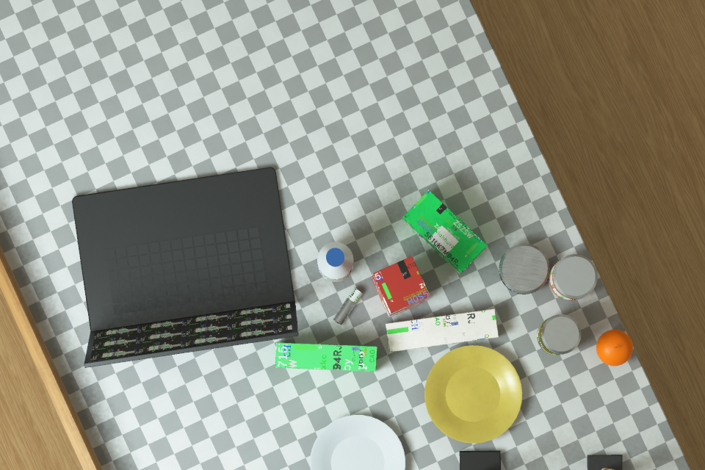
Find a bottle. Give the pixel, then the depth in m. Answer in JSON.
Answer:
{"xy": [335, 261], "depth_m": 4.686}

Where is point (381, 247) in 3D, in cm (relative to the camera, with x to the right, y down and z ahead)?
(4.9, 2.1, 491.9)

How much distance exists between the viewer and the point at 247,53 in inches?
194.46

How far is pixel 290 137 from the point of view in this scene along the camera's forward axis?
4930 millimetres

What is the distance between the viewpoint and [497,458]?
488.2 centimetres

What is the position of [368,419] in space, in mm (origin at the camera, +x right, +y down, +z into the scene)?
(27, 312, 4880)

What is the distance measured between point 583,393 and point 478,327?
21.4 cm

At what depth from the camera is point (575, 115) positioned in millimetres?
5592

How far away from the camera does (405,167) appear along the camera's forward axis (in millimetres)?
4927

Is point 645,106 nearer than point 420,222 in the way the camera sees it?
No

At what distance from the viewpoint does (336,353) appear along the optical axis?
189.73 inches

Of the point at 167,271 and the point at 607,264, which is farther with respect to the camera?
the point at 607,264

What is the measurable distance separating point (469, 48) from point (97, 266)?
73.5 centimetres

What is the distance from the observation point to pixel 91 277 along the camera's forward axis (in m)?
4.903

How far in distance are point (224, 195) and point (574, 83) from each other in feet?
3.179

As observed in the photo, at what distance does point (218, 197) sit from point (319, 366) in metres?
0.345

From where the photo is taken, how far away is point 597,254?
219.50 inches
